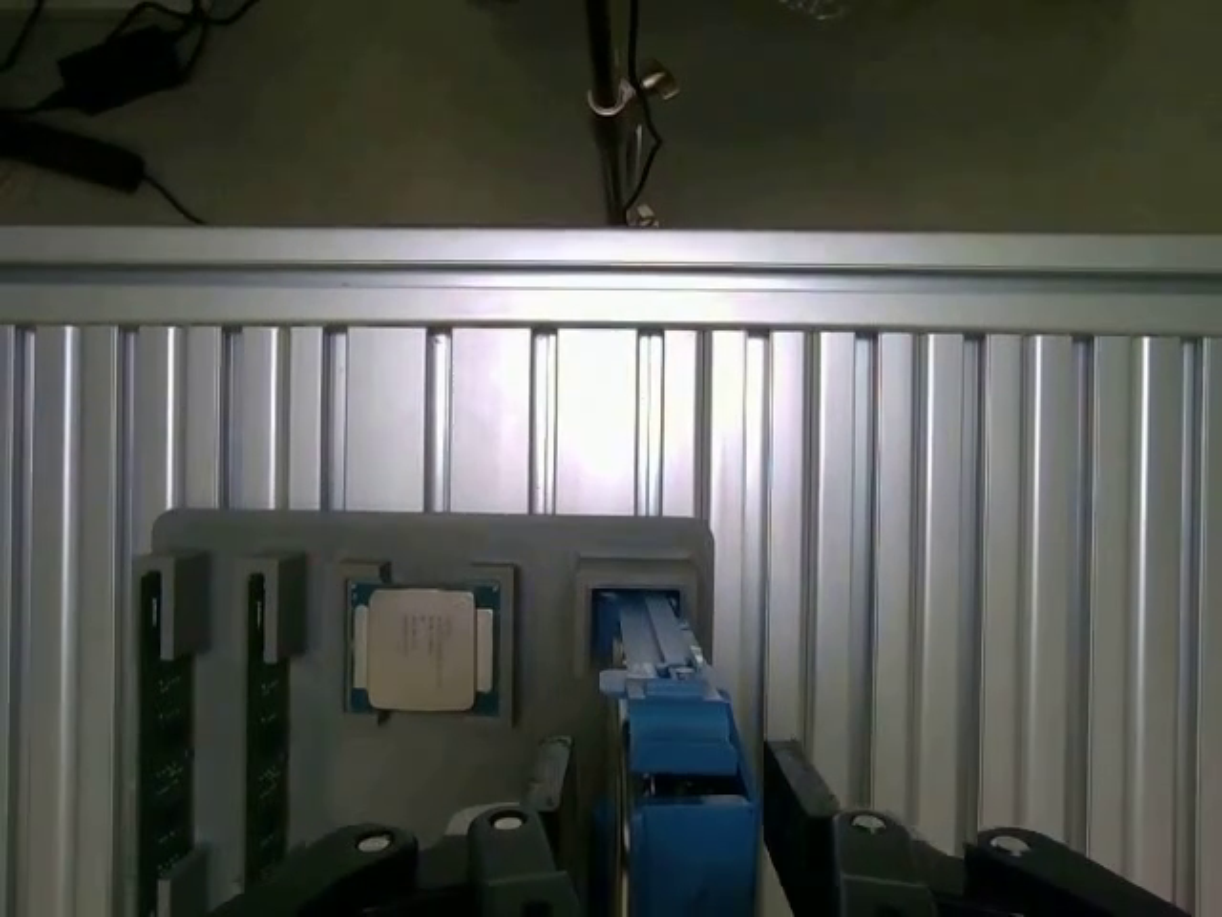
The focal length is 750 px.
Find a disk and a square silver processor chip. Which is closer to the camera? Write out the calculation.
Disk: at (669, 738), depth ≈ 11.8 cm
Square silver processor chip: at (424, 644), depth ≈ 26.0 cm
Depths: 11.8 < 26.0
Closer to the camera: disk
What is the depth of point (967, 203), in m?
1.076
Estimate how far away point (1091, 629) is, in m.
0.275
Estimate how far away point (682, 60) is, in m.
1.089
